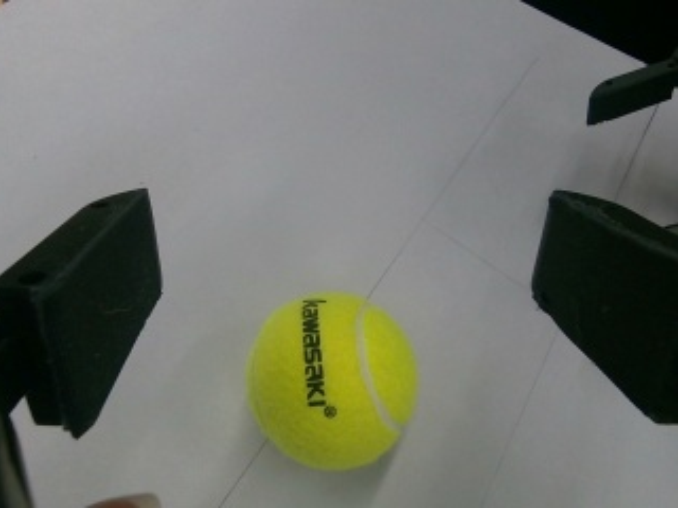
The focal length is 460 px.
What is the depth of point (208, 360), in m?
0.21
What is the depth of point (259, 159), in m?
0.27
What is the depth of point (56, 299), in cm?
6.6
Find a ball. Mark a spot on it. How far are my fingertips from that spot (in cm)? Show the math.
Where the fingertips would meet: pixel (338, 234), depth ~ 10.8 cm
Ball: pixel (331, 382), depth ~ 15.1 cm
Forward = object depth - fingertip depth = 15.1 - 10.8 = 4.3 cm
Right of the fingertips ~ 0.0 cm
Down from the fingertips ~ 4.7 cm
Straight-line distance = sqrt(forward**2 + right**2 + down**2) = sqrt(4.3**2 + 0.0**2 + 4.7**2) = 6.4 cm
